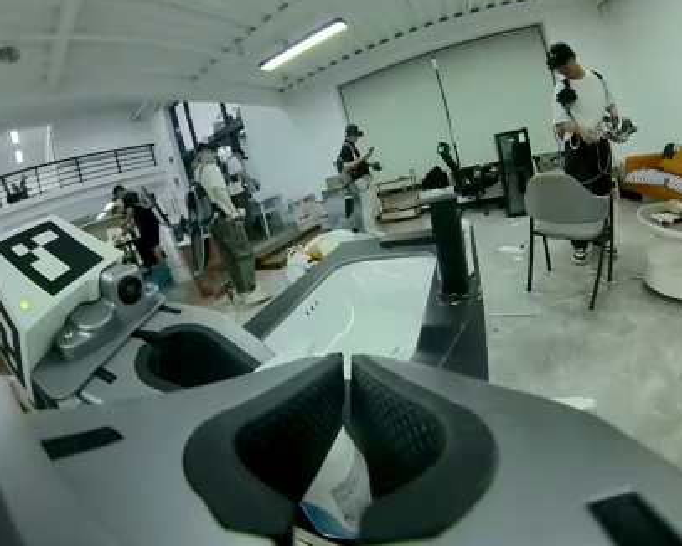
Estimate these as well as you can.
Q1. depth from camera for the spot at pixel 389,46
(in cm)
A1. 310.2

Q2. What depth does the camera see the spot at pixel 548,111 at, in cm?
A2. 273.9

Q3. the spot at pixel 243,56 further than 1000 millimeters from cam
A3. yes

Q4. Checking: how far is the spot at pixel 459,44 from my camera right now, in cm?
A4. 278.4

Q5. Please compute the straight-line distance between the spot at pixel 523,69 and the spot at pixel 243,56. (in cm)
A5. 424.5

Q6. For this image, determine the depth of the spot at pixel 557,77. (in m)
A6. 2.382

